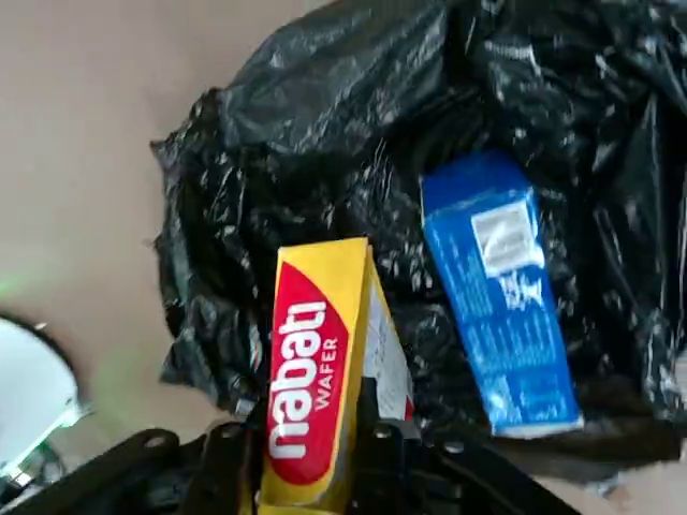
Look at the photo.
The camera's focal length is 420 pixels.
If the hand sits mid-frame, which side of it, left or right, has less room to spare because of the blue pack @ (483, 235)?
right
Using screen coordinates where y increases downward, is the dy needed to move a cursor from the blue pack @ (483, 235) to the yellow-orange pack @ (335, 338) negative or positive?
positive
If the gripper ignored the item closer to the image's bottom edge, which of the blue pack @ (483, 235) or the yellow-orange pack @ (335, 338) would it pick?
the blue pack
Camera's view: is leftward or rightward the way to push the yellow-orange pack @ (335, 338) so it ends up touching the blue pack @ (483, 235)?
rightward
